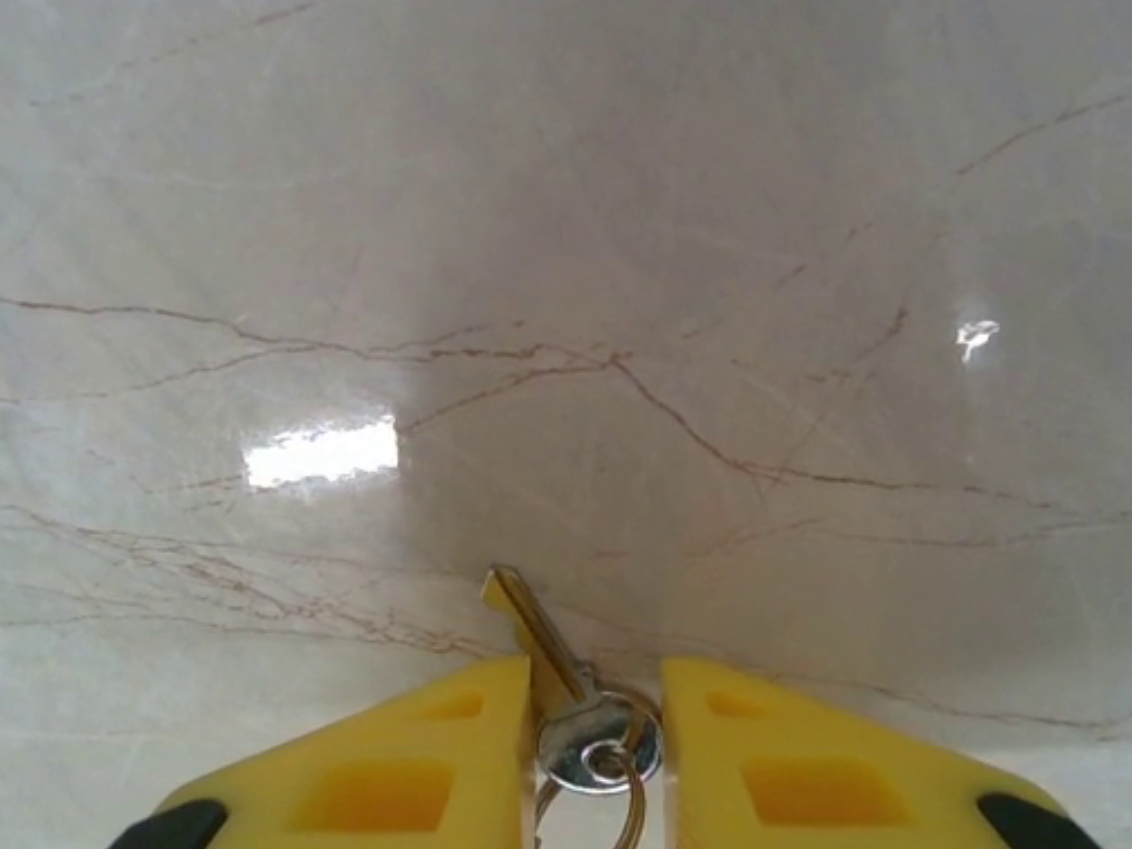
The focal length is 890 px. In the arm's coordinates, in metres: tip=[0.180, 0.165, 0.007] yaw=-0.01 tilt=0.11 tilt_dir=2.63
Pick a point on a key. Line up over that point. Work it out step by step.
Key: pixel (540, 638)
Where the gripper would land: (596, 704)
Offset right in the picture ≈ -0.005 m
Offset up in the picture ≈ 0.008 m
Picture right, in the arm's axes = (cos(yaw), sin(yaw)) = (cos(-0.01), sin(-0.01)) = (1.000, -0.010)
Picture up, in the arm's axes = (-sin(yaw), cos(yaw)) = (0.010, 1.000)
Move = offset right × picture right + offset up × picture up = -0.005 × (1.000, -0.010) + 0.008 × (0.010, 1.000) = (-0.005, 0.008) m
New position = tip + move = (0.180, 0.165) + (-0.005, 0.008) = (0.175, 0.173) m
Length of the move = √((-0.005)² + 0.008²) = 0.009 m
Lined up before moving (within 0.02 m)? 0.009 < 0.02, so yes
